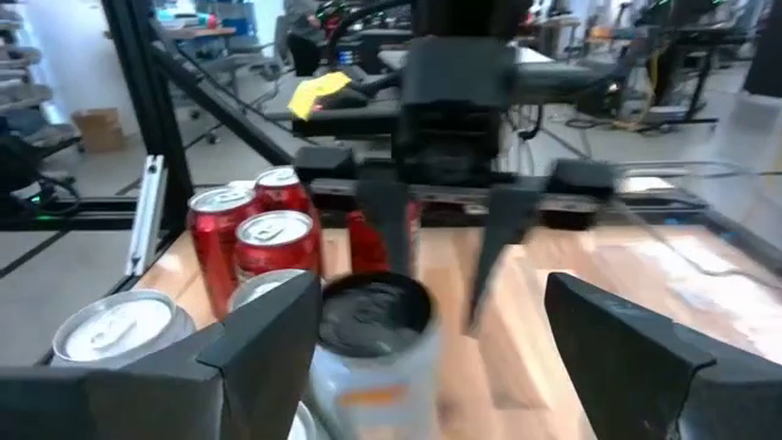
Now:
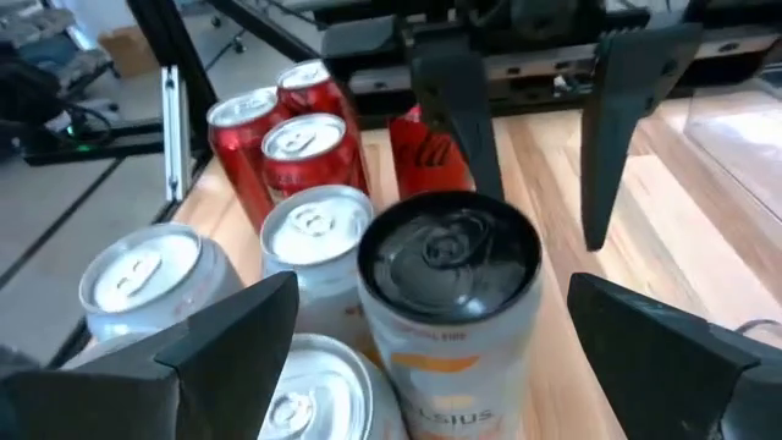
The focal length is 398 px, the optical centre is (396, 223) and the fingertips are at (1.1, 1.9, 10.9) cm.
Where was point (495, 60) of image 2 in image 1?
[416, 188]
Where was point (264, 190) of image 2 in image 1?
[231, 269]
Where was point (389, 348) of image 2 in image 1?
[329, 395]
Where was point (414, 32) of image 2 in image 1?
[361, 161]
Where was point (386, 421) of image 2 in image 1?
out of view
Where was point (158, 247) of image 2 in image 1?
[134, 309]
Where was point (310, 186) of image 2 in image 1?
[276, 269]
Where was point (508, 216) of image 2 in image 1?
[414, 289]
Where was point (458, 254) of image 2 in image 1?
[381, 315]
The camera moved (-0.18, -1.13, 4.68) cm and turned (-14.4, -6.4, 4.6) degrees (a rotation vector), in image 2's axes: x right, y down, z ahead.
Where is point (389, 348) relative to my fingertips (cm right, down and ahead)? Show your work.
Match in image 1: (329, 395)
Lens distortion: small
With the camera's turn undone = (329, 395) rotated by (14.4, 6.4, -4.6) degrees = (386, 287)
Parallax in y = 287 - 348 = -61 px
Pixels from centre = 287 - 223 = 64 px
Depth = (focal length × move down - pixels from centre × move ahead) / parallax = (398 × (-1.13) - 64 × 4.68) / (-61) = (-449.74 - 299.52) / (-61) = -749.26 / (-61) = 12.3 cm
Right of the camera = (x - centre x) × depth / focal length = (389 - 396) × 12.3 / 398 = -0.2 cm
Down from the camera = (y - centre y) × depth / focal length = (348 - 223) × 12.3 / 398 = 3.9 cm
From the fingertips = (right, down, depth) - fingertips = (-0.2, 3.9, 12.3) - (1.1, 1.9, 10.9) = (-1.3, 2.0, 1.4) cm
Would closing now pinch that exact spot? no
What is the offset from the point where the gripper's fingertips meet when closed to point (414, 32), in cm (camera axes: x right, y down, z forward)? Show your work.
Match in image 1: (361, 161)
Lens distortion: small
With the camera's turn undone = (361, 161) rotated by (14.4, 6.4, -4.6) degrees = (395, 54)
Parallax in y = 54 - 32 = 22 px
Pixels from centre = 54 - 223 = -169 px
Depth = (focal length × move down - pixels from centre × move ahead) / parallax = (398 × (-1.13) - (-169) × 4.68) / 22 = (-449.74 - (-790.92)) / 22 = 341.18 / 22 = 15.5 cm
Right of the camera = (x - centre x) × depth / focal length = (414 - 396) × 15.5 / 398 = 0.7 cm
Down from the camera = (y - centre y) × depth / focal length = (32 - 223) × 15.5 / 398 = -7.4 cm
From the fingertips = (right, down, depth) - fingertips = (0.7, -7.4, 15.5) - (1.1, 1.9, 10.9) = (-0.4, -9.3, 4.6) cm
Would closing now pinch that exact spot? no
